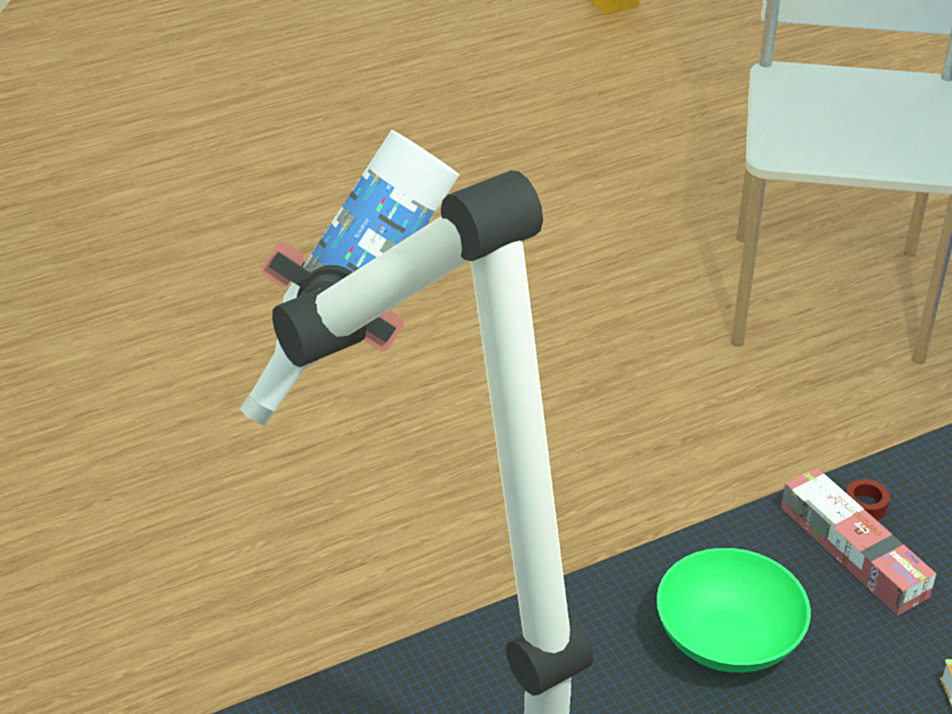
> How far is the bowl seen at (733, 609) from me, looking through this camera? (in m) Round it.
roughly 1.7 metres
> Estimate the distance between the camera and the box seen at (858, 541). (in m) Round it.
roughly 1.7 metres
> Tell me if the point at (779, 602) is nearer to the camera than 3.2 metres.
yep
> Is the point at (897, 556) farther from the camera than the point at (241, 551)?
nope
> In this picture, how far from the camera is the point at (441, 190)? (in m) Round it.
roughly 1.5 metres
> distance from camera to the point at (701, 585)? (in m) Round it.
roughly 1.7 metres
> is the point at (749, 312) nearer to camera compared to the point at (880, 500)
nope
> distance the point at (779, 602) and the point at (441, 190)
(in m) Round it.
roughly 0.6 metres
